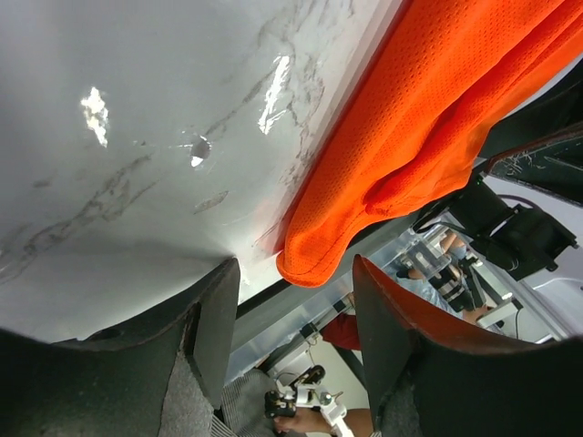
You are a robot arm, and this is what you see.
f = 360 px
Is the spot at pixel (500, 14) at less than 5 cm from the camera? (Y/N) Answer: N
